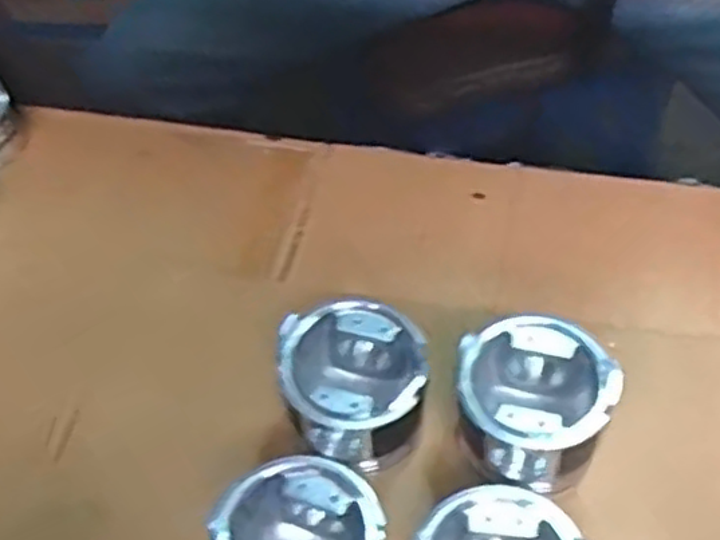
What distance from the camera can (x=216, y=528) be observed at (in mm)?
477

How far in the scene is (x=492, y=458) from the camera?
0.532 meters

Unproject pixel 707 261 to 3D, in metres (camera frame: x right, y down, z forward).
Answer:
(0.290, -0.007, 0.684)

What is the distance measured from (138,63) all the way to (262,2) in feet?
0.677

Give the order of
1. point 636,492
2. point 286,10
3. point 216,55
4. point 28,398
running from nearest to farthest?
1. point 636,492
2. point 28,398
3. point 286,10
4. point 216,55

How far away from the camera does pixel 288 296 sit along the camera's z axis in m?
0.696

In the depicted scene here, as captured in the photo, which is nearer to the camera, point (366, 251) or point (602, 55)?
point (366, 251)

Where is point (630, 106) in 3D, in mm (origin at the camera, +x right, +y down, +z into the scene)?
(301, -182, 912)

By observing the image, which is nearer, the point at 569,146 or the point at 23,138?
the point at 23,138

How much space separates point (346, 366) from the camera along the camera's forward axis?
0.594 metres

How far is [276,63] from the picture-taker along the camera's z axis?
858 mm

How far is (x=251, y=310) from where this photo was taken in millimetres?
698

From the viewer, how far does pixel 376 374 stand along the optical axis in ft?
1.960

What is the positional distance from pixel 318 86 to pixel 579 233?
351 millimetres

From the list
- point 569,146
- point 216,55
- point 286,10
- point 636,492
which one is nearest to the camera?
point 636,492

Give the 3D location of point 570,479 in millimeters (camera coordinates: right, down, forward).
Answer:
(148, 147, 578)

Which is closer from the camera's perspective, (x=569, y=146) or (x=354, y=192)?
(x=354, y=192)

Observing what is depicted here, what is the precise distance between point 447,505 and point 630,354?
237mm

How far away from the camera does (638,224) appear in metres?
0.714

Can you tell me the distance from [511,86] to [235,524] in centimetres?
50.9

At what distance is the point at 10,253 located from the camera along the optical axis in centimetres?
75.7

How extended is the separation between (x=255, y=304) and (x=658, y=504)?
1.146 feet

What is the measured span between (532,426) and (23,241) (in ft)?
1.651
